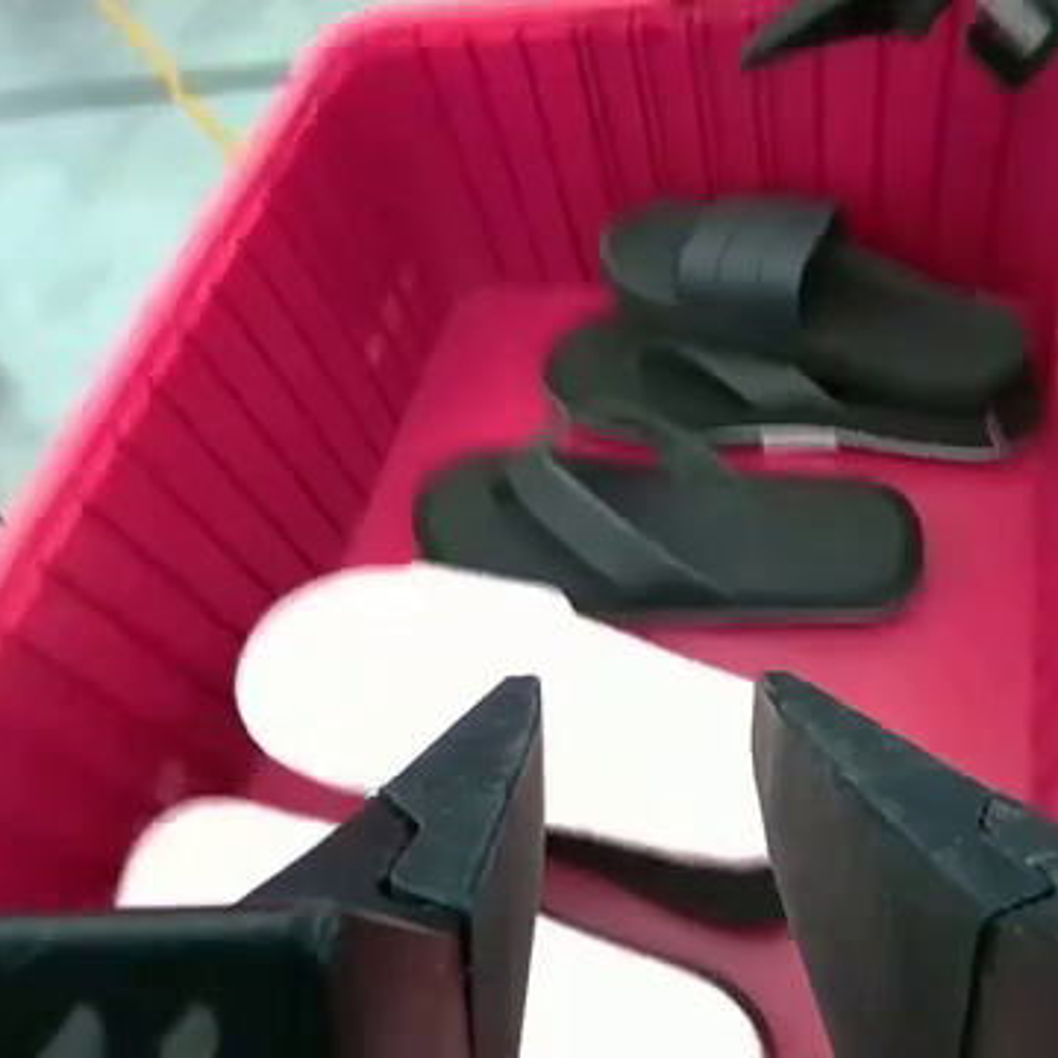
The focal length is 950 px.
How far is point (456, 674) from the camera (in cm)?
41.1
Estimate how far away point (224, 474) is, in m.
0.508
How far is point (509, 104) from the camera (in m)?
0.554
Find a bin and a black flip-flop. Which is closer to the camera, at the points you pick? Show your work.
Bin: pixel (380, 283), depth ≈ 62.9 cm
Black flip-flop: pixel (739, 274), depth ≈ 50.8 cm
Compare the depths: 50.8 < 62.9
Answer: black flip-flop
